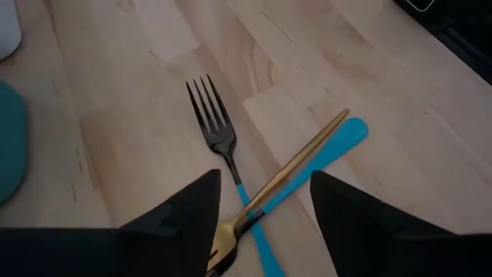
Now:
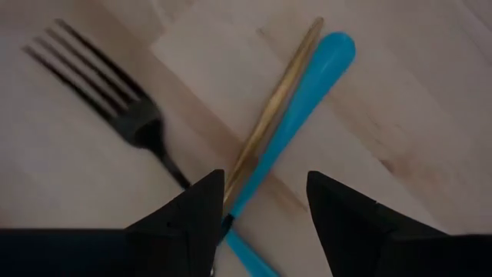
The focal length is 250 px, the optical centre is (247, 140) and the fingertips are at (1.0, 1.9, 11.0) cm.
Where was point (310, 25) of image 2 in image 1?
[341, 111]
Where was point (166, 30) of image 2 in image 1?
[254, 95]
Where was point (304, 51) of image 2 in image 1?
[333, 124]
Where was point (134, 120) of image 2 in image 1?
[218, 136]
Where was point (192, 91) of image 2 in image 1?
[259, 131]
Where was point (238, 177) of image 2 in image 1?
[273, 189]
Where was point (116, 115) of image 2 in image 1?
[209, 131]
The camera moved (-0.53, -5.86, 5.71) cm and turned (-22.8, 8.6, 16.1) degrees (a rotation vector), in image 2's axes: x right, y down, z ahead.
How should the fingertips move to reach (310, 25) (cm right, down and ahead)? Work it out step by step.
Match in image 1: (341, 111)
Lens distortion: small
Without the rotation = (341, 111) rotated by (22.8, -8.6, -16.1) degrees = (283, -20)
Parallax in y = -20 - 25 = -45 px
Pixels from centre = -20 - 140 = -160 px
Depth = (focal length · move down - pixels from centre · move ahead) / parallax = (250 · (-5.86) - (-160) · 5.71) / (-45) = (-1465 - (-913.6)) / (-45) = -551.4 / (-45) = 12.3 cm
Right of the camera = (x - centre x) · depth / focal length = (310 - 247) · 12.3 / 250 = 3.1 cm
Down from the camera = (y - centre y) · depth / focal length = (25 - 140) · 12.3 / 250 = -5.7 cm
Offset = (right, down, depth) - fingertips = (3.1, -5.7, 12.3) - (1.0, 1.9, 11.0) = (2.1, -7.6, 1.3) cm
Is that point where the fingertips would close? no
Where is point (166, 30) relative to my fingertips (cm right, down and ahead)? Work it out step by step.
Match in image 1: (254, 95)
Lens distortion: small
Without the rotation = (254, 95) rotated by (22.8, -8.6, -16.1) degrees = (183, -17)
Parallax in y = -17 - 30 = -47 px
Pixels from centre = -17 - 140 = -157 px
Depth = (focal length · move down - pixels from centre · move ahead) / parallax = (250 · (-5.86) - (-157) · 5.71) / (-47) = (-1465 - (-896.47)) / (-47) = -568.53 / (-47) = 12.1 cm
Right of the camera = (x - centre x) · depth / focal length = (166 - 247) · 12.1 / 250 = -3.9 cm
Down from the camera = (y - centre y) · depth / focal length = (30 - 140) · 12.1 / 250 = -5.3 cm
Offset = (right, down, depth) - fingertips = (-3.9, -5.3, 12.1) - (1.0, 1.9, 11.0) = (-4.9, -7.2, 1.1) cm
Is that point where the fingertips would close? no
